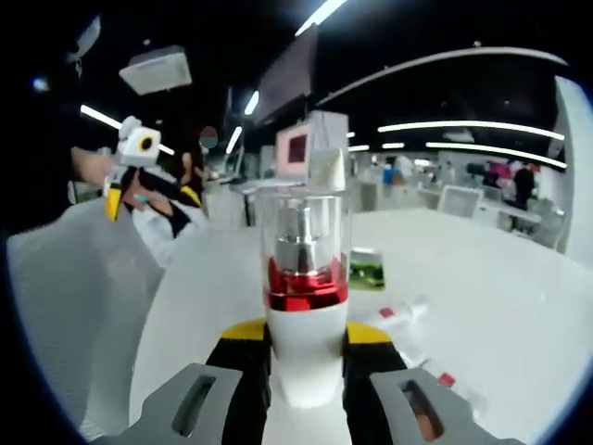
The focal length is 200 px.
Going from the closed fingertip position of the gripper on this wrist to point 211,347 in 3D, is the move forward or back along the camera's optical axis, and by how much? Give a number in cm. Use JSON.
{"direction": "forward", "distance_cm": 4.3}

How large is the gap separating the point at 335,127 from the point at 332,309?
4816 mm

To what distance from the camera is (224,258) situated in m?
0.40

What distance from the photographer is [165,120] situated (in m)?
2.80

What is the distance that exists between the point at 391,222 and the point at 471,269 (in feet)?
1.31

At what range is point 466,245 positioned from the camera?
0.43m

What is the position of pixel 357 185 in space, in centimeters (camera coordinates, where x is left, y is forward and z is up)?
(-93.5, 357.2, 86.3)

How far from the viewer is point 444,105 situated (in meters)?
2.68

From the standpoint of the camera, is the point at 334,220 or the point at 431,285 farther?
the point at 431,285

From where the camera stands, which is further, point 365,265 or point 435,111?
point 435,111

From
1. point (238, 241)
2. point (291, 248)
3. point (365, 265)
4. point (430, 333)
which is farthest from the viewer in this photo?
point (238, 241)

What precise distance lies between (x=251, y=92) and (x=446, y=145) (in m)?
4.35

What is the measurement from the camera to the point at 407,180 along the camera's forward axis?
9.082ft

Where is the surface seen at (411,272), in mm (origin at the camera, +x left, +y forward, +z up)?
(-195, 327, -76)

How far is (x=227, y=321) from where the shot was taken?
215mm

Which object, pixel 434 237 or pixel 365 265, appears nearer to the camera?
pixel 365 265

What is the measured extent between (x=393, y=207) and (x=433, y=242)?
7.925 ft

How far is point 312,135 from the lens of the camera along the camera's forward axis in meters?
0.68

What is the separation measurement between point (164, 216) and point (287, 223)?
0.93 meters

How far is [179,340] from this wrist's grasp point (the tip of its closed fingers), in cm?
18.2

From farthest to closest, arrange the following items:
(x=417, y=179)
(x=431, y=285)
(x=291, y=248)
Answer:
(x=417, y=179) > (x=431, y=285) > (x=291, y=248)

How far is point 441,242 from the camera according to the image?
46.6cm

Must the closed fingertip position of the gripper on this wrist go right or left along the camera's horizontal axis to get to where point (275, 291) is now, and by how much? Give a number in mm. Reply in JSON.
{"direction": "left", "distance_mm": 24}

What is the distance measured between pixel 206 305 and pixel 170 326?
0.216 ft

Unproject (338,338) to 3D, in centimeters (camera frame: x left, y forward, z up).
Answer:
(-1.5, 8.4, -5.2)

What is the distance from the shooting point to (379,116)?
13.259 feet

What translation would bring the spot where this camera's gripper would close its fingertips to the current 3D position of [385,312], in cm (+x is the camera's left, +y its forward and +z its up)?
(-7.5, 6.4, -3.4)
